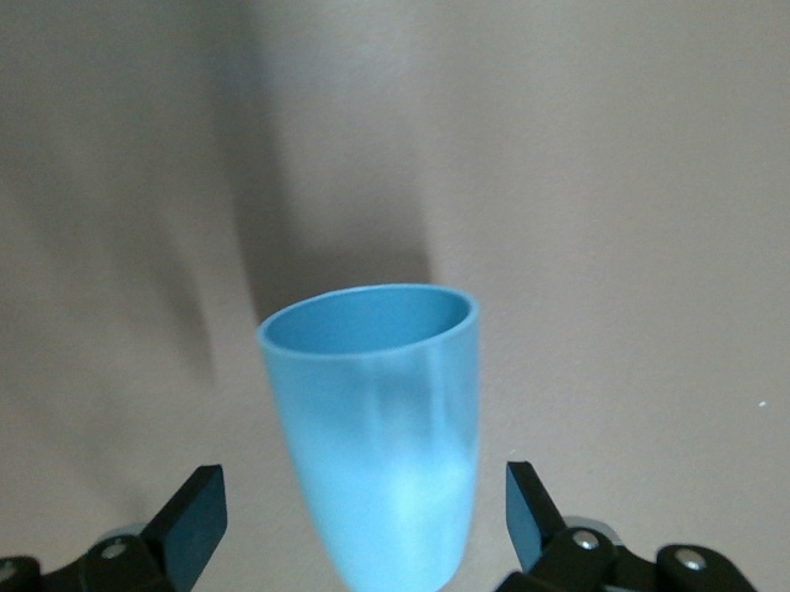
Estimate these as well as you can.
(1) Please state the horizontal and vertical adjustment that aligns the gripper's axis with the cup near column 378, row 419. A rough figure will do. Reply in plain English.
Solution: The horizontal and vertical correction to target the cup near column 378, row 419 is 0 cm to the right and 3 cm up.
